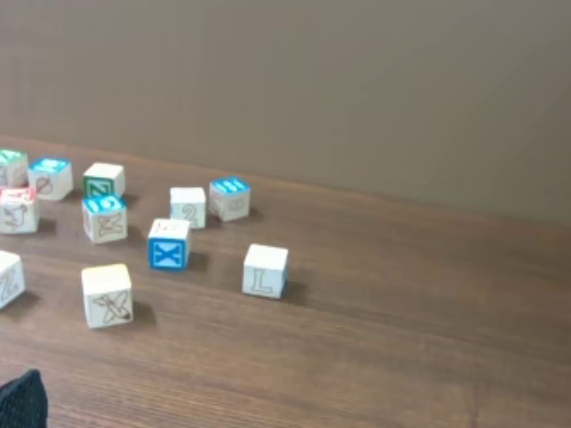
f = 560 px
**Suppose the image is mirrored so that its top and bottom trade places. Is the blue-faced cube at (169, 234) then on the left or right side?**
left

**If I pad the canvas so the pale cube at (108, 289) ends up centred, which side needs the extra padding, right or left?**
left

